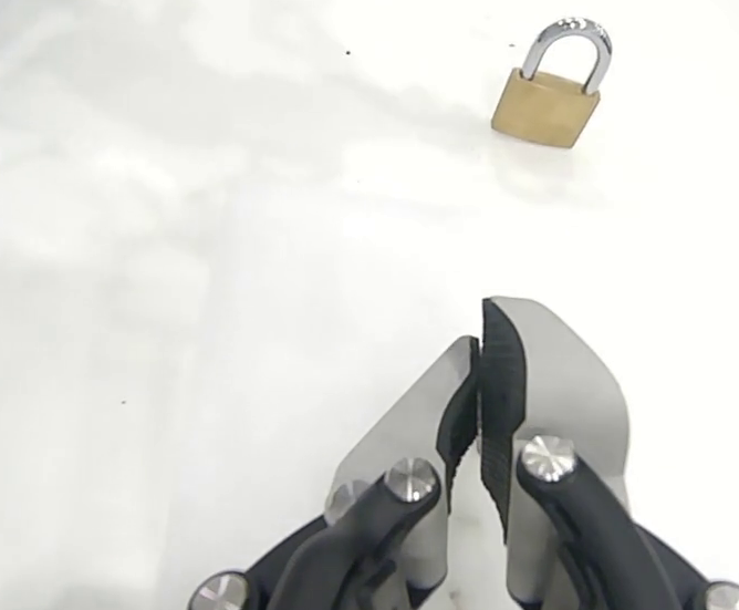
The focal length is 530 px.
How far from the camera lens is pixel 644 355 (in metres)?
0.208

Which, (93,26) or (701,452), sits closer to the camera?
(701,452)

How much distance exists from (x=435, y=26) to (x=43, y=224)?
0.221m

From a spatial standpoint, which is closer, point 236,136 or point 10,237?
point 10,237

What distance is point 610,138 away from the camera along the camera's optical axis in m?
0.273

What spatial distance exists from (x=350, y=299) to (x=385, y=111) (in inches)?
4.22

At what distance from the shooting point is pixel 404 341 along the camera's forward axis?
0.198 meters

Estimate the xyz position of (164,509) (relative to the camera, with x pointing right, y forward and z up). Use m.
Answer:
(-0.062, 0.162, -0.061)

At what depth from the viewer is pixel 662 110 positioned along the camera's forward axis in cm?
29.3

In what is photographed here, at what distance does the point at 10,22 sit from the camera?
0.847 feet

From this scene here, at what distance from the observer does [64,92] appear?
0.241 meters

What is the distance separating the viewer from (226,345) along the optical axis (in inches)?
7.51

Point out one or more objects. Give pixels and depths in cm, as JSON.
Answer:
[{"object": "brass padlock", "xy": [553, 100], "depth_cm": 24.4}]

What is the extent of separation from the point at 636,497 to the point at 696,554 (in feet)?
0.095

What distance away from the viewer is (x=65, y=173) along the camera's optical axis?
0.722 feet

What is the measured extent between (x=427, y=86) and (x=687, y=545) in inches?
9.42

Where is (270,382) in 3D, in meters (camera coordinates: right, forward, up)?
(-0.033, 0.186, -0.026)

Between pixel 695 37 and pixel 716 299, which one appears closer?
pixel 716 299
